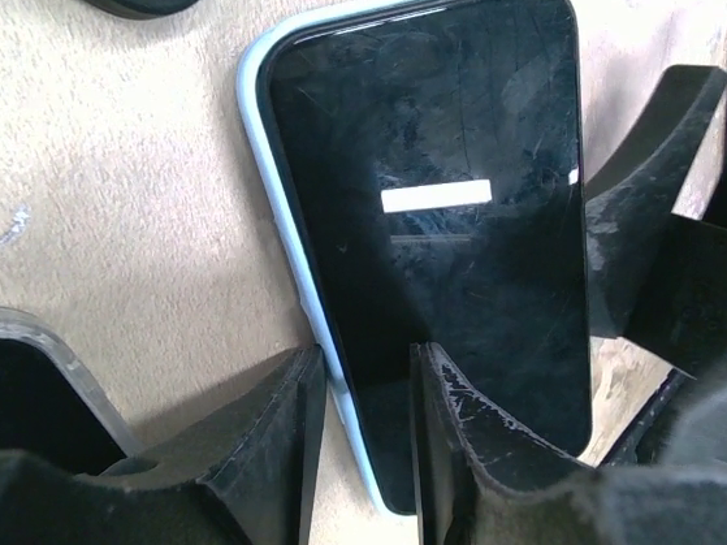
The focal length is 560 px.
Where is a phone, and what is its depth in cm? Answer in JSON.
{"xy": [407, 90], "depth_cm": 12.4}
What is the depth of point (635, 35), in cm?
24.1
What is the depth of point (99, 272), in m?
0.110
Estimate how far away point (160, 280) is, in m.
0.119
